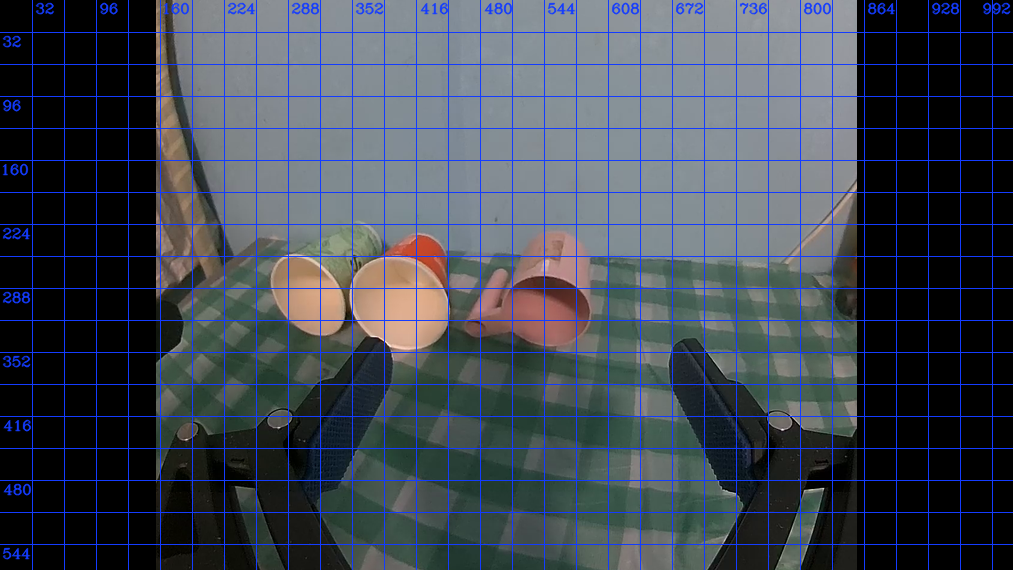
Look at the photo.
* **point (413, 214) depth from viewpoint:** 44.6 centimetres
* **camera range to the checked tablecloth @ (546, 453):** 23.0 centimetres
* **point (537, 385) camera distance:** 28.2 centimetres
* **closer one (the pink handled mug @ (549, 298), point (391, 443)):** Point (391, 443)
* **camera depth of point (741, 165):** 33.2 centimetres
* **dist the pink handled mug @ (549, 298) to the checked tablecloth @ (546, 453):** 15.3 centimetres
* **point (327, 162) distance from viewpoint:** 42.7 centimetres
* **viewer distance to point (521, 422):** 25.3 centimetres
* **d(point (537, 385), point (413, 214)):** 27.0 centimetres
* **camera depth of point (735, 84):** 28.6 centimetres
